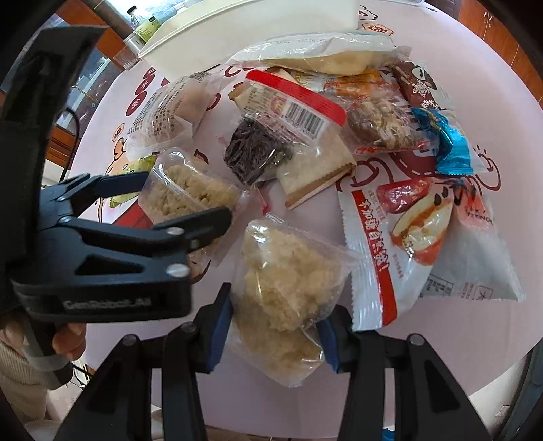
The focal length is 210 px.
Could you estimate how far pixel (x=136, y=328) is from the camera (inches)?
around 6.4 inches
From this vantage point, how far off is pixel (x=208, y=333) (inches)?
around 2.9 inches
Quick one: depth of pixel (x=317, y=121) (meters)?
around 0.109 meters
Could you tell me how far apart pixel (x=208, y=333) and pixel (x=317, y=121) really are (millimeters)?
around 124 millimeters
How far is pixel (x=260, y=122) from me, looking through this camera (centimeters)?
around 12.4 centimeters
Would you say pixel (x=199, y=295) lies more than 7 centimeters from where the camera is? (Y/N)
Y
